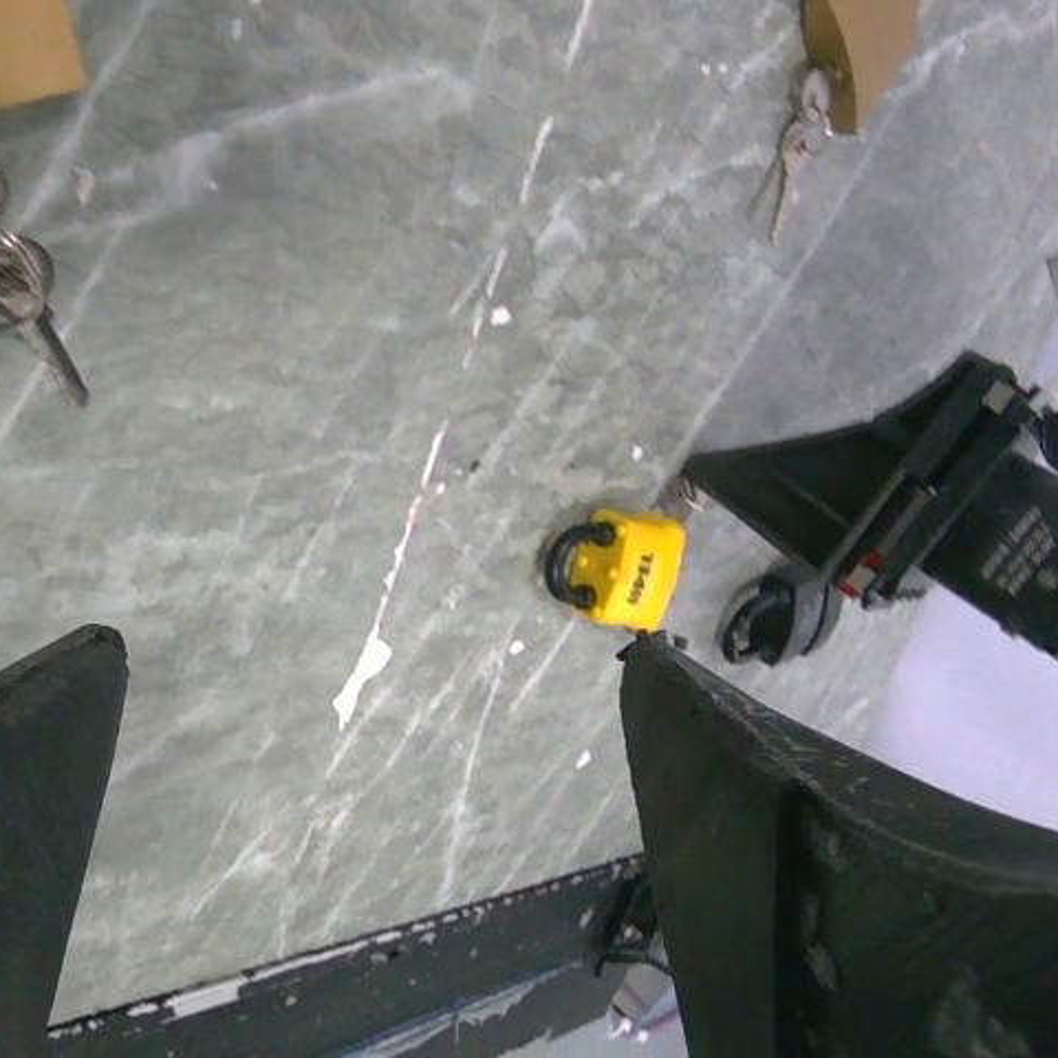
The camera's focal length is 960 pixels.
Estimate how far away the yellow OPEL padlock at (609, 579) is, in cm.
38.6
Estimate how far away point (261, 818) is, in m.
0.33
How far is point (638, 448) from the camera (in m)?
0.40
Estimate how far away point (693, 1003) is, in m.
0.11
